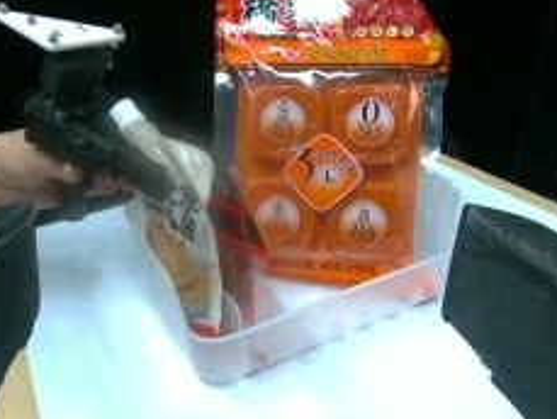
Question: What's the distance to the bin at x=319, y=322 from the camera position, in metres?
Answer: Close to 0.384 metres.

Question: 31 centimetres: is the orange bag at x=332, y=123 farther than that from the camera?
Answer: Yes.

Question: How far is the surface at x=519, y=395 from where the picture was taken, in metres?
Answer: About 0.083 metres.

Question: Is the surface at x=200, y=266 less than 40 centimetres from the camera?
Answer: Yes.

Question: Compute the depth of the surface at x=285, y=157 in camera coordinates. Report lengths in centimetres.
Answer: It's roughly 43.9 centimetres from the lens.

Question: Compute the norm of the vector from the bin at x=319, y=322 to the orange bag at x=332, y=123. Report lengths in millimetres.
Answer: ~158 millimetres

